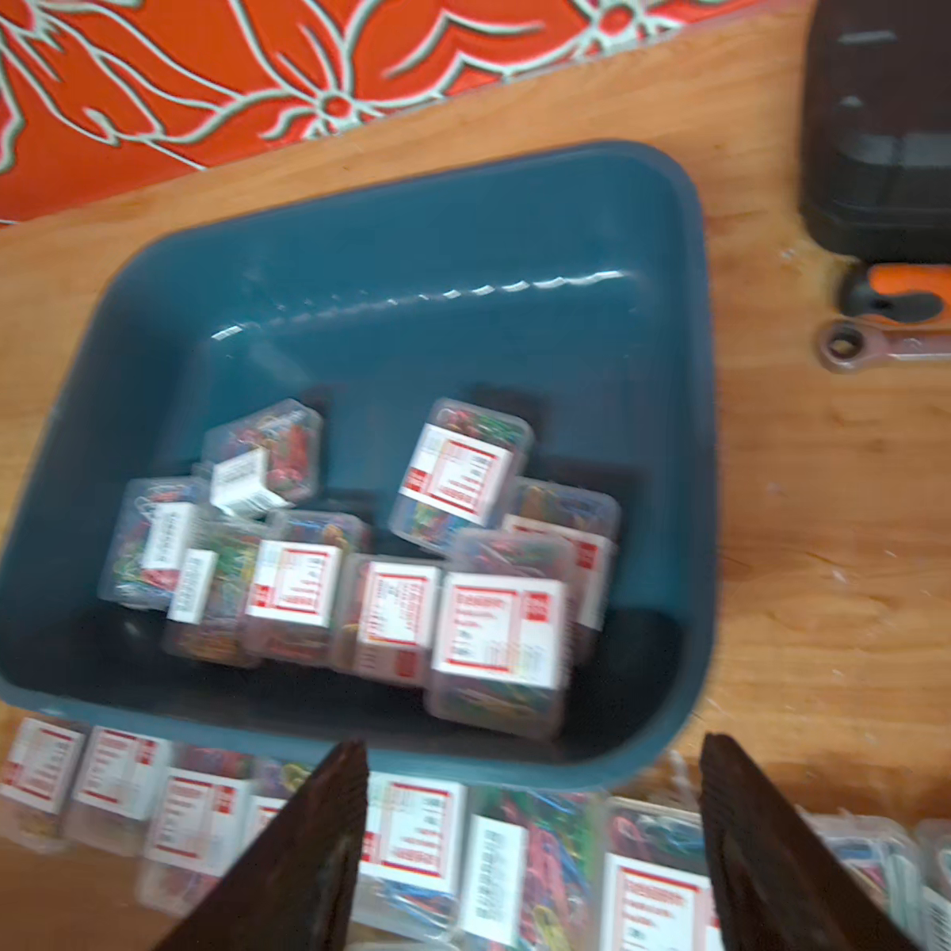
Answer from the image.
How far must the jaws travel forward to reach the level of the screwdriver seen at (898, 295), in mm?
176
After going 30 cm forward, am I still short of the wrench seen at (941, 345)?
no
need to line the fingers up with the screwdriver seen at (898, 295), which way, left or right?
right
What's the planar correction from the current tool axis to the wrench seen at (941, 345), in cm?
right: 17.8; up: 2.6
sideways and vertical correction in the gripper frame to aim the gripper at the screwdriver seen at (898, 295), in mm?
right: 155; up: 46
